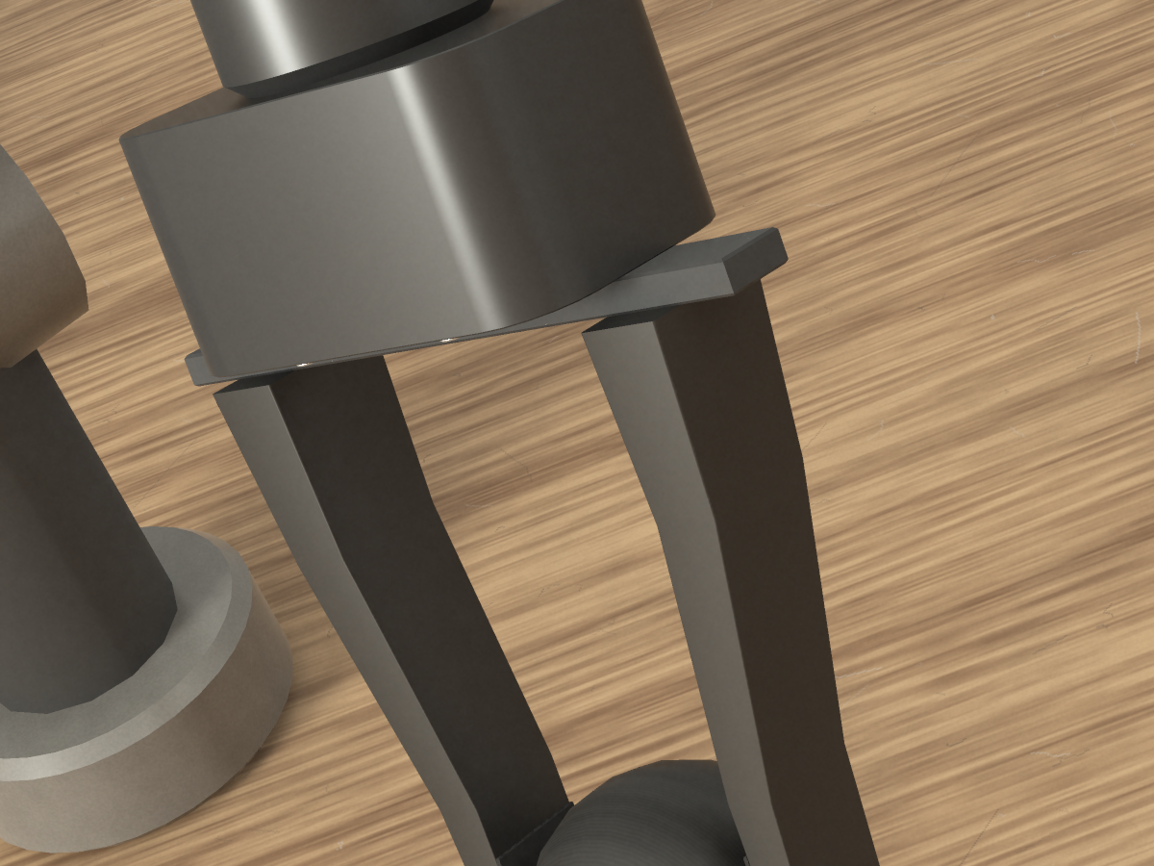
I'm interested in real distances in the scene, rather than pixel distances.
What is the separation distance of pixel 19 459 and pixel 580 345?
0.202 meters

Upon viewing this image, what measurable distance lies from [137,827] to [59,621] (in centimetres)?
5.8

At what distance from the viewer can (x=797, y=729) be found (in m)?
0.496

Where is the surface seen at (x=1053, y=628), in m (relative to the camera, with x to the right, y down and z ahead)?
(0.113, 0.047, 0.728)

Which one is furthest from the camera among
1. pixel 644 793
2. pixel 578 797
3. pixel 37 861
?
pixel 37 861

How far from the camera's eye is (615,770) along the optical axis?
74.3cm

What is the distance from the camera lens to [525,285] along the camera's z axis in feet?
1.517

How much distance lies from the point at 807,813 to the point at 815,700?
0.061 ft

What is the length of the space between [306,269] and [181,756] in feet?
1.030

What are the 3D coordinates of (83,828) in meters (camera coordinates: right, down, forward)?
(-0.126, 0.101, 0.779)

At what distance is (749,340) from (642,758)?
0.280 metres

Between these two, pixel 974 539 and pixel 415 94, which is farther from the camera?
pixel 974 539

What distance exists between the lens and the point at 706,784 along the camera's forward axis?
0.520 m

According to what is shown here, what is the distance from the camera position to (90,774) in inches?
30.23

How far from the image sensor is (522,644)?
0.793m

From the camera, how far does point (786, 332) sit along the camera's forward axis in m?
0.859

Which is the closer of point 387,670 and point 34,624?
point 387,670

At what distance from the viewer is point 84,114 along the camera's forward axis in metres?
1.117

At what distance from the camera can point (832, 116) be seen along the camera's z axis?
0.937 m

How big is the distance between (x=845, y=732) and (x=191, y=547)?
19.4 centimetres

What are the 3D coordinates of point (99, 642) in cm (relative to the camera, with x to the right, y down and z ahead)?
(-12.1, 5.3, 77.3)

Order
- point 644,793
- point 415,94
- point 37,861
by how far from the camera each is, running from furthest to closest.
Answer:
point 37,861
point 644,793
point 415,94
